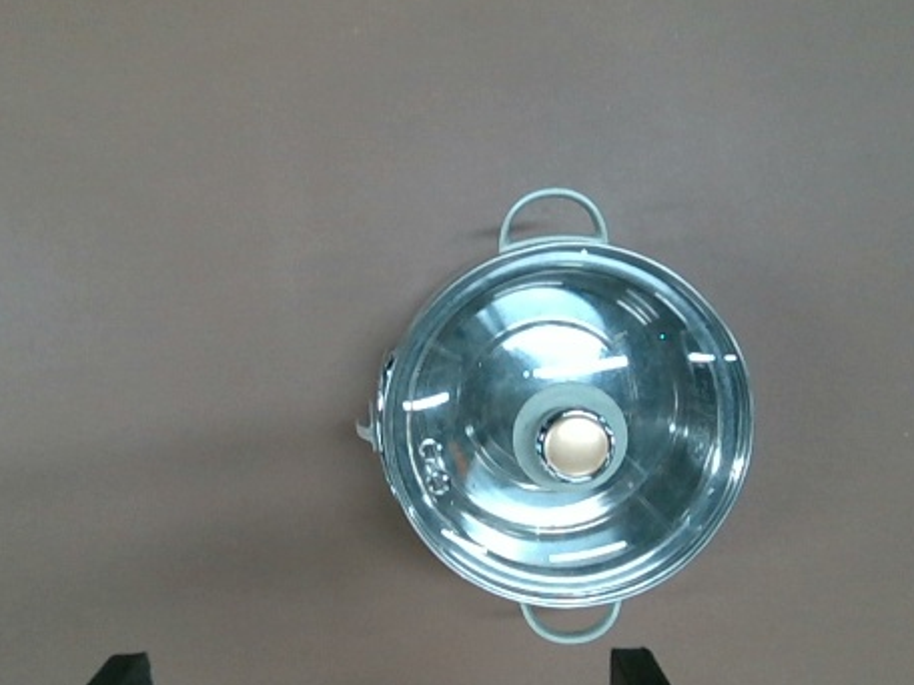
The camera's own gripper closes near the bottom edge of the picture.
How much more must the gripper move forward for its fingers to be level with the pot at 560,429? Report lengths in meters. Along where the gripper points, the separation between its tips and the pot at 560,429 is 0.292m.
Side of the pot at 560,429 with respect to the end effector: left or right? With respect to the fingers, the pot at 560,429 is located on the right.
